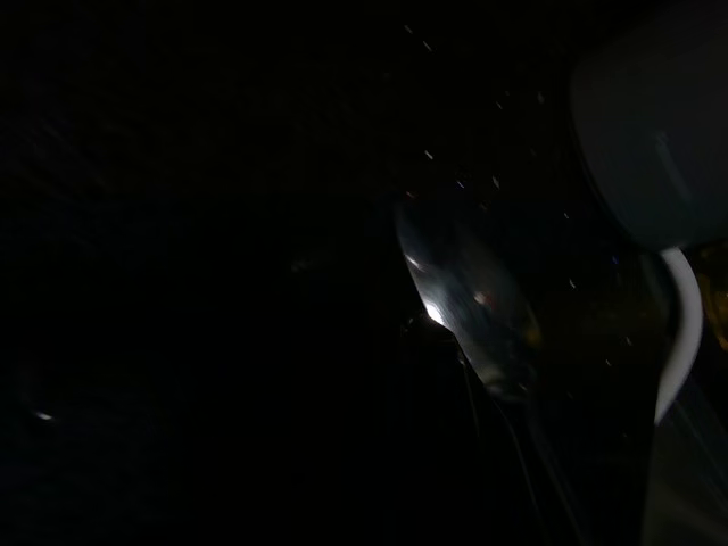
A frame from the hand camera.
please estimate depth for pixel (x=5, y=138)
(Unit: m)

0.09 m

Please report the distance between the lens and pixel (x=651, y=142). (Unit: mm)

199 mm

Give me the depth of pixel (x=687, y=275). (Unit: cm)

26 cm

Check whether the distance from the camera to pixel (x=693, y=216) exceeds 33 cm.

no

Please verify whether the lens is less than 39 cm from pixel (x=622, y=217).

yes

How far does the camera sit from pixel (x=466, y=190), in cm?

17 cm

